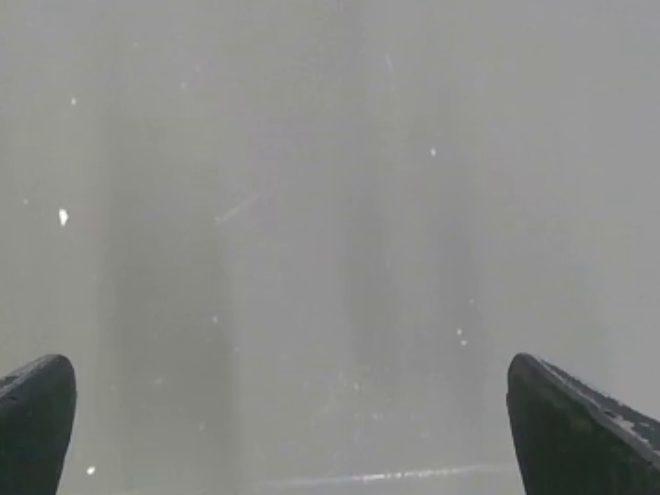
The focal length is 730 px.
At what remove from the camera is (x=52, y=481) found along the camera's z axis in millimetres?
134

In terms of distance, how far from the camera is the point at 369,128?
0.337 metres

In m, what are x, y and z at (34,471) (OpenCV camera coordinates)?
(-0.052, 0.039, 0.123)

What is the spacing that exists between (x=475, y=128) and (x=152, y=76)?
0.150 meters

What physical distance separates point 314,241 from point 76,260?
0.335 feet

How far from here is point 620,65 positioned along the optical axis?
14.44 inches

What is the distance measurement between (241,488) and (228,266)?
94 millimetres

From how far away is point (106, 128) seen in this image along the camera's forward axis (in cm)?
31.5

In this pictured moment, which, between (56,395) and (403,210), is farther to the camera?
(403,210)

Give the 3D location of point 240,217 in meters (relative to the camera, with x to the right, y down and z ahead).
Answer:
(-0.040, -0.013, 0.318)

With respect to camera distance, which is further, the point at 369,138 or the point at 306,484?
the point at 369,138

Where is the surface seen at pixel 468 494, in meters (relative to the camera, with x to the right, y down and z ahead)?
(0.060, 0.108, 0.317)

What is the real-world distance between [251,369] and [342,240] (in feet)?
0.229

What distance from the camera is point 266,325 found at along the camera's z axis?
313 mm

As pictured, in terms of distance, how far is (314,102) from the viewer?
1.097ft

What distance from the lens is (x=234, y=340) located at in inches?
12.20

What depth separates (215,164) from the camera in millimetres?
321

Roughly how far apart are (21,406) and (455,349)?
23.5 centimetres

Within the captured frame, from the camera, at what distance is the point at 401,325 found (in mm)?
324

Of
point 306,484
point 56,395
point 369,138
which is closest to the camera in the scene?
point 56,395

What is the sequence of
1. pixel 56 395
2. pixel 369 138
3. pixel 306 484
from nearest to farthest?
pixel 56 395, pixel 306 484, pixel 369 138

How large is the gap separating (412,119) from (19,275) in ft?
0.614

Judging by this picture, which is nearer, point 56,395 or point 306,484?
point 56,395
